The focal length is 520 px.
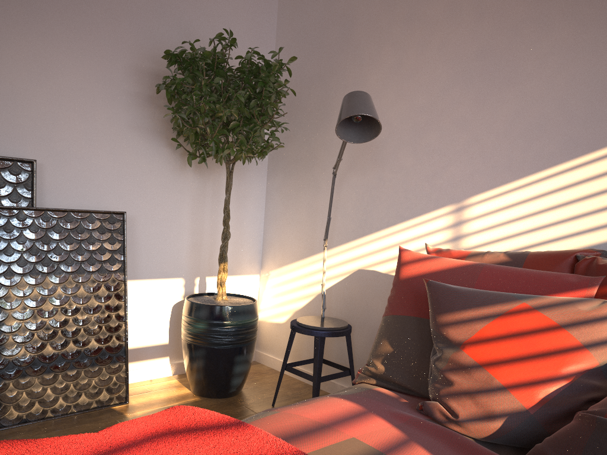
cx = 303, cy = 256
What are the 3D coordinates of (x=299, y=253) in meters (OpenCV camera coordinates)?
(-0.02, -0.02, 3.38)

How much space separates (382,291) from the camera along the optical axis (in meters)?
2.88

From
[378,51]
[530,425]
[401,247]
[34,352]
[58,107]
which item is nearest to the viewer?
[530,425]

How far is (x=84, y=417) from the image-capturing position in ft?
8.46

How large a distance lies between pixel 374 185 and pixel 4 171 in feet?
6.08

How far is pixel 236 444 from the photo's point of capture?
108 cm

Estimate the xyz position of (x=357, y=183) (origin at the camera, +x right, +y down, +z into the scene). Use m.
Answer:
(0.31, -0.42, 3.01)

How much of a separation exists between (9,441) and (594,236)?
6.84 feet

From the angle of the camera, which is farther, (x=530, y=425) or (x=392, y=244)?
(x=392, y=244)

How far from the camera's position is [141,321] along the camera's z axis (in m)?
3.11

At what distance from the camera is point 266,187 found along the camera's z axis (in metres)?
3.62

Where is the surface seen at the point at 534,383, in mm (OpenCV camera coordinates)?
(634, 347, 1438)

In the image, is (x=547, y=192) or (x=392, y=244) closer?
(x=547, y=192)

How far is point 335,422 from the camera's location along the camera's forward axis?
1.38 metres

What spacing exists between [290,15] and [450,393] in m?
2.78

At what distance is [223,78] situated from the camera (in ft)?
9.09

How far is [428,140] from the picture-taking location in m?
2.65

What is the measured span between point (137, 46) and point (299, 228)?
4.62 feet

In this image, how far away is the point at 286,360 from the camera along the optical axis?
2849 millimetres

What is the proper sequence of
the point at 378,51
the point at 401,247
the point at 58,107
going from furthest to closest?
the point at 378,51, the point at 58,107, the point at 401,247

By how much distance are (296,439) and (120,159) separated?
217cm

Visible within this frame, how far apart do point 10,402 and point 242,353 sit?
1137mm

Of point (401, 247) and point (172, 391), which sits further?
point (172, 391)
